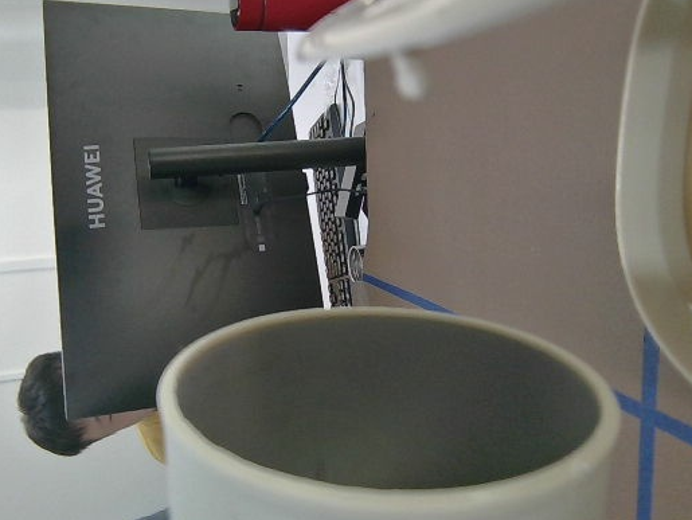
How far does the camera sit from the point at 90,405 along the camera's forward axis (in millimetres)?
687

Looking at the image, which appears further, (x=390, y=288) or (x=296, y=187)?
(x=296, y=187)

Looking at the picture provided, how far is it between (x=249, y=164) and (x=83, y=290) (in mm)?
242

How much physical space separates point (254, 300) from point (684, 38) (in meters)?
0.663

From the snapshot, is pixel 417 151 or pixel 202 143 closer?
pixel 417 151

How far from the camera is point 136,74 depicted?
0.800m

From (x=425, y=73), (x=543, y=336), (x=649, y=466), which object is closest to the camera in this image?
(x=649, y=466)

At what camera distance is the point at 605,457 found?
12.9cm

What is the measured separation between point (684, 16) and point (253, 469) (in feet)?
0.486

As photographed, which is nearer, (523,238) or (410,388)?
(410,388)

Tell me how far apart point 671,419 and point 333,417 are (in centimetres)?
25.7

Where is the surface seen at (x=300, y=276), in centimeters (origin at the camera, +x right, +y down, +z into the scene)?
(-6.0, 2.1, 81.2)

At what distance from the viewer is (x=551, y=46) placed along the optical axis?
1.300ft

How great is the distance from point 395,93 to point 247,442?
518mm

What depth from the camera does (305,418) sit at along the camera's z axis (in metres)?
0.153

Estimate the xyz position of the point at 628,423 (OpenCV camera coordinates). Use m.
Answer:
(0.162, 0.094, 0.367)

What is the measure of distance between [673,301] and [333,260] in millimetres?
931

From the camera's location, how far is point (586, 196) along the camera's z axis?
1.247ft

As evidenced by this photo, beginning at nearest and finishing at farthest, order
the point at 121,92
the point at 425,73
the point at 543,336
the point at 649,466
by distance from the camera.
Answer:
1. the point at 649,466
2. the point at 543,336
3. the point at 425,73
4. the point at 121,92

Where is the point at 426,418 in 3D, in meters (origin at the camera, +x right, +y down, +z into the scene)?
(0.020, 0.039, 0.153)

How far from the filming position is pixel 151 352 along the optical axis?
72.1cm

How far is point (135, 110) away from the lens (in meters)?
0.784

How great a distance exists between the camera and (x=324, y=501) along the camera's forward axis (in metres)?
0.084
